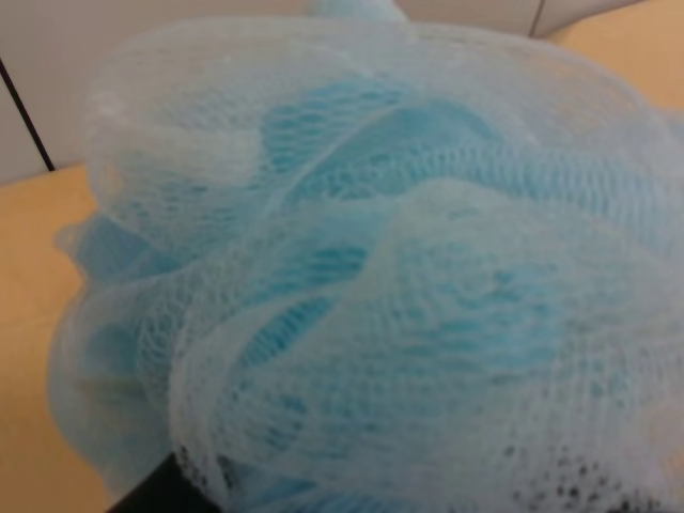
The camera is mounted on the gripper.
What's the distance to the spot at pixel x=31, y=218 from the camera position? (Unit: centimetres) Roughly 41.7 centimetres
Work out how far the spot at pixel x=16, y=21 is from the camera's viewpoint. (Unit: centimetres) Roughly 35.0 centimetres
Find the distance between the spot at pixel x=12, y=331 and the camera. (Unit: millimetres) Roughly 375 millimetres
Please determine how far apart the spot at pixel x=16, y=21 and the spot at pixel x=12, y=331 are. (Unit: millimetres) Roughly 170 millimetres
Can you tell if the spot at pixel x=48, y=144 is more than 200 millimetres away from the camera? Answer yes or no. Yes
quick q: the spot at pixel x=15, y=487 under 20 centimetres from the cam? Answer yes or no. No
